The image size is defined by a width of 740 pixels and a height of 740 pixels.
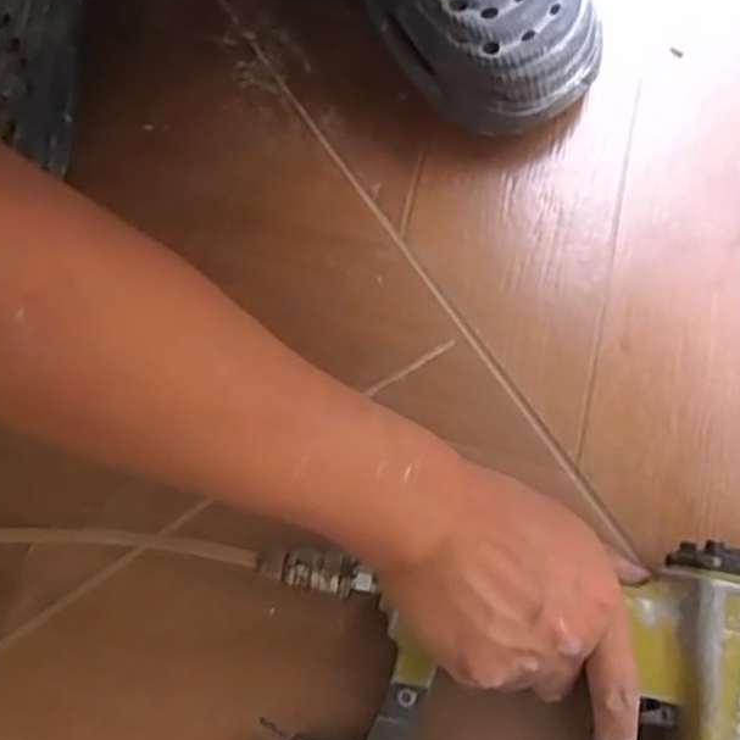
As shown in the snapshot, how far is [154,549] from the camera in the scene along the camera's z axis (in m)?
0.453

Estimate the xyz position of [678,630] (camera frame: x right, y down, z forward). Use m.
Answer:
(0.146, 0.123, 0.391)

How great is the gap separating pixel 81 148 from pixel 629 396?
1.200 ft

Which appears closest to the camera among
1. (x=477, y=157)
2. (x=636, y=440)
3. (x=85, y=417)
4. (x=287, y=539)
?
(x=85, y=417)

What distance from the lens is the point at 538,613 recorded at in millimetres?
359

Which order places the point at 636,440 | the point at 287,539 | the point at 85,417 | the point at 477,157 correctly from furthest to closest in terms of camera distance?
1. the point at 477,157
2. the point at 636,440
3. the point at 287,539
4. the point at 85,417

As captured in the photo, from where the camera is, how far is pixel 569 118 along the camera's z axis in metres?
0.532

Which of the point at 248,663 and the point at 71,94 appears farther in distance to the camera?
the point at 71,94

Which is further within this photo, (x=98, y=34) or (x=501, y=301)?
(x=98, y=34)

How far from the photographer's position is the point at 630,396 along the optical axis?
0.477m

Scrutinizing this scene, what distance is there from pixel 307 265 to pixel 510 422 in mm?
152

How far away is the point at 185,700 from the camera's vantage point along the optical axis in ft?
1.392

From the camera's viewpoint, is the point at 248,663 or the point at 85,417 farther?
the point at 248,663

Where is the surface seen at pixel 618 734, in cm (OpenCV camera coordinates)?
(11.4, 16.7, 37.8)

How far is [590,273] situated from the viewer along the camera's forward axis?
500 mm

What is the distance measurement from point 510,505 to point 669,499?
0.135m

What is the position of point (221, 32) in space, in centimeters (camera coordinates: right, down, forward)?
(-9.9, -22.4, 55.0)

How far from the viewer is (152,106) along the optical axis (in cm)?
53.0

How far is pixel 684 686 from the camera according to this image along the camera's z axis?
0.387 meters

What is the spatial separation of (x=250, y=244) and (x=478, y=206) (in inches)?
5.60

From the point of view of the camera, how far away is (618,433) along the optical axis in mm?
472

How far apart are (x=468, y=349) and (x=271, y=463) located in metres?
0.208

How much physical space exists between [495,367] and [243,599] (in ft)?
0.634
